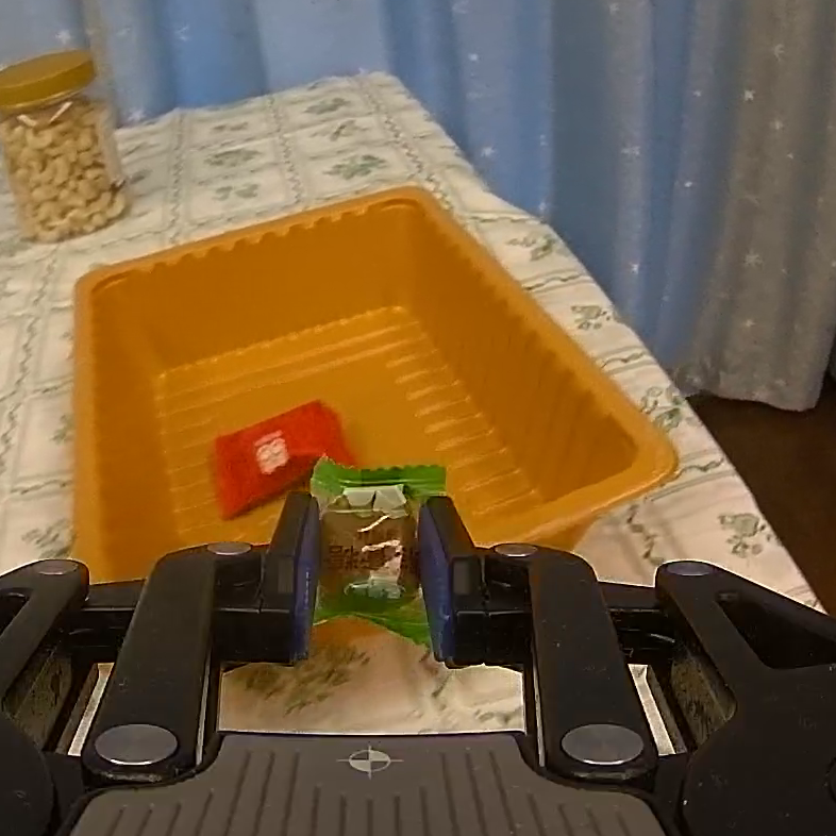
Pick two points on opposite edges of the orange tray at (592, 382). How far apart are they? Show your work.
Physical size ≈ 22.9 cm
Edges: (73, 397), (593, 359)
Apparent size = √((593 − 73)² + (397 − 359)²) = 521 px
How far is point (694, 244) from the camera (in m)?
1.25
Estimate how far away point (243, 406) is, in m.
0.42
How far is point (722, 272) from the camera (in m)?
1.29
